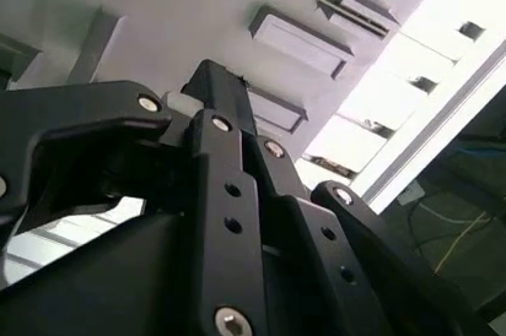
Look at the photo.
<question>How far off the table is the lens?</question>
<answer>27.0 cm.</answer>
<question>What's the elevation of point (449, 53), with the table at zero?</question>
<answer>0.0 cm.</answer>
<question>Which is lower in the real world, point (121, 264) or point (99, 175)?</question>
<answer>Point (99, 175).</answer>
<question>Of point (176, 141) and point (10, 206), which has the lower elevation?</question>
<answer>Point (176, 141).</answer>
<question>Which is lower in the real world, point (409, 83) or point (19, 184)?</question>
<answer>Point (409, 83).</answer>
